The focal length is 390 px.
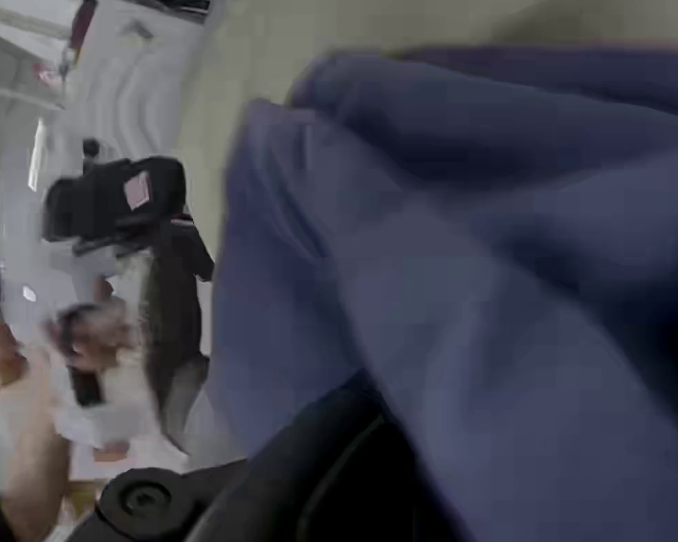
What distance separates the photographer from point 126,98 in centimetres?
97.0

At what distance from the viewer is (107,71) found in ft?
2.993

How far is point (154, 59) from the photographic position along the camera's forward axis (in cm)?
94.6

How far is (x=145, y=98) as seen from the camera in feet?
3.245

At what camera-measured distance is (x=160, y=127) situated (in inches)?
40.62

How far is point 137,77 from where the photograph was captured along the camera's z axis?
3.125ft
